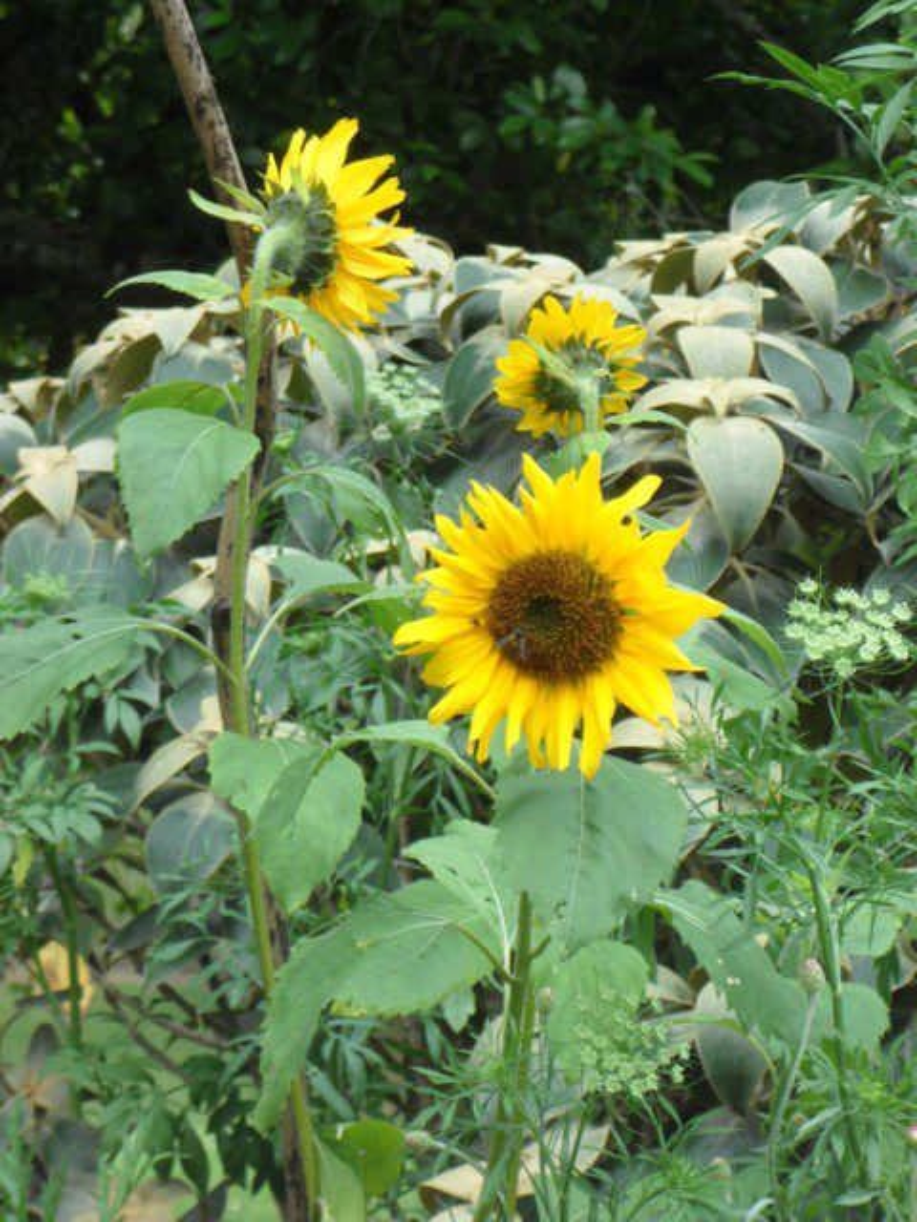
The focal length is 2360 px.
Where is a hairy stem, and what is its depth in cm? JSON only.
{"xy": [837, 1012], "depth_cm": 106.5}
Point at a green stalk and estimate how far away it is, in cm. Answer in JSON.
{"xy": [237, 686], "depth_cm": 125.3}
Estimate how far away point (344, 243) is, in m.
1.246
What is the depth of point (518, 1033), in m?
1.157
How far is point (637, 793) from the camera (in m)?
1.077
